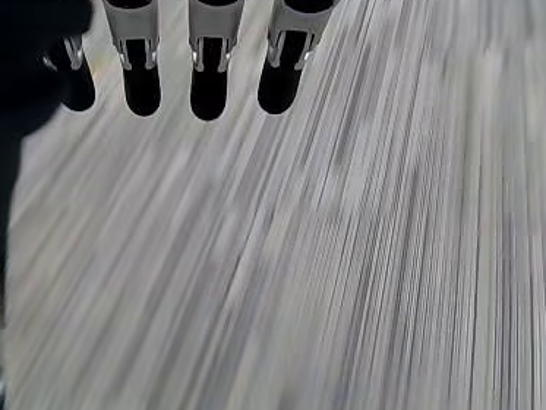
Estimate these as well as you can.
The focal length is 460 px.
The front-to-back separation from the surface at (297, 43) back to the surface at (13, 295) is 31 inches.
The front-to-back separation from the surface at (277, 400) back to the surface at (425, 132) is 11 inches.
The front-to-back separation from the surface at (151, 50) back to the surface at (540, 366) is 19 inches.
From the viewpoint of this photo, the surface at (453, 94) is 39 inches away.
distance from the surface at (277, 400) to the surface at (540, 366) is roughly 13 inches
Between the surface at (297, 43) and the surface at (425, 132), the distance is 34 inches.
